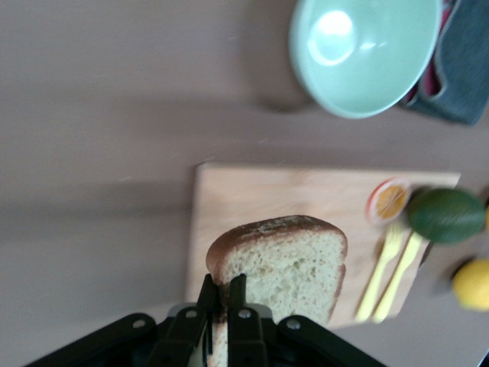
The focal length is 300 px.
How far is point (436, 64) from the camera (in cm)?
27.9
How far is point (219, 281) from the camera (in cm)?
15.0
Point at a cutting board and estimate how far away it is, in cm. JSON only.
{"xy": [234, 195], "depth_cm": 28.3}
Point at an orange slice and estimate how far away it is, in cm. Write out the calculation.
Pixel: (387, 200)
Edge pixels: (369, 220), (408, 181)
Size in the image = √((408 - 369)² + (220 - 181)²) = 55 px
Real size ≈ 6.4 cm
Distance from the camera = focal length × real size / size in the image = 300 × 6.4 / 55 = 34.9 cm
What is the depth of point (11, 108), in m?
0.213
